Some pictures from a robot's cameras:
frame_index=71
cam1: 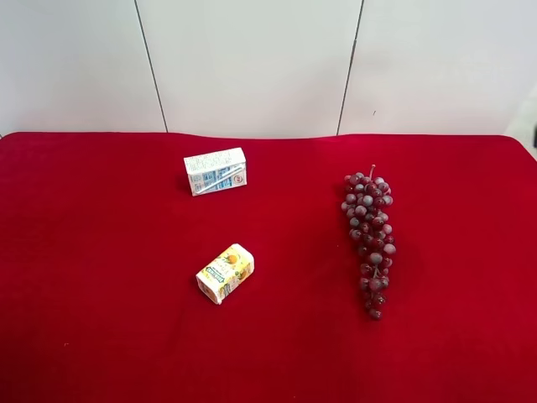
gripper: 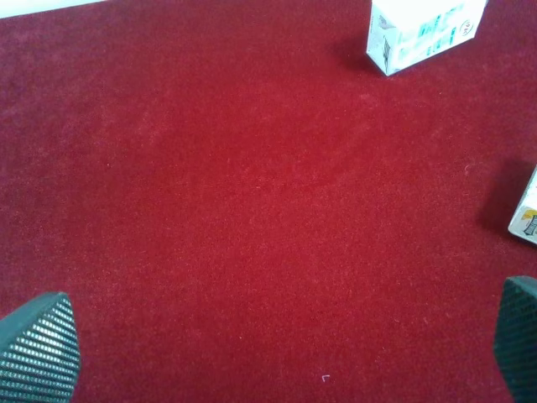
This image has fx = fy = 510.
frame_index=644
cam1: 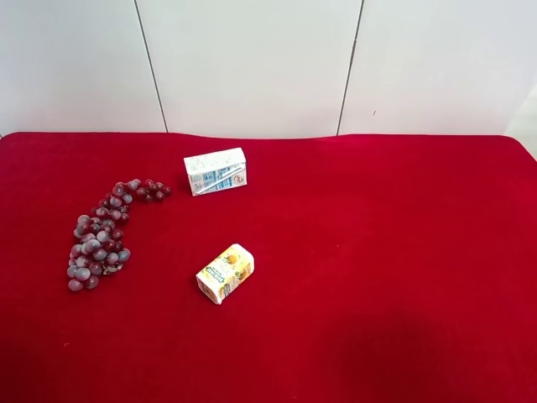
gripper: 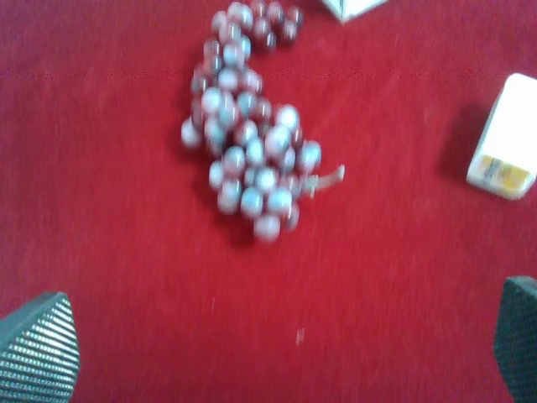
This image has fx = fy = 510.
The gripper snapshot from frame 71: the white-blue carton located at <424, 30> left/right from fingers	0.15 m right
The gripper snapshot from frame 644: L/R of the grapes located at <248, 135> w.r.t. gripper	left
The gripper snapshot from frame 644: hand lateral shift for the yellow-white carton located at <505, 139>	0.18 m right
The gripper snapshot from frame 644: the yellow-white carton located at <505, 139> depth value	0.39 m
